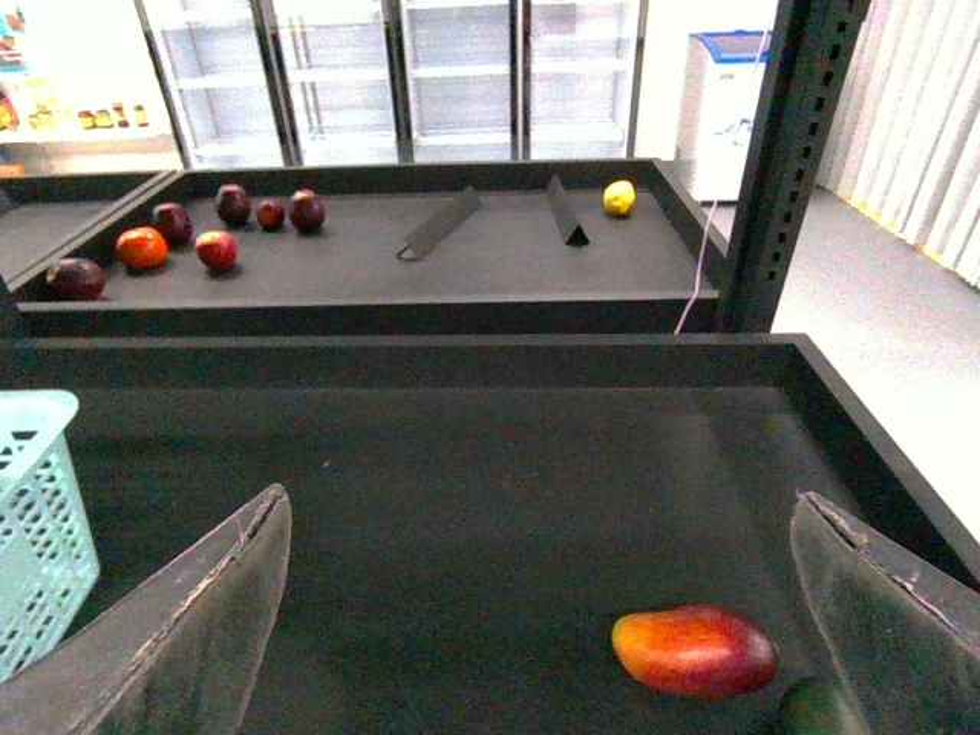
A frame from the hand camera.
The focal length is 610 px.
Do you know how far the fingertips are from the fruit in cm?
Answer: 43.3
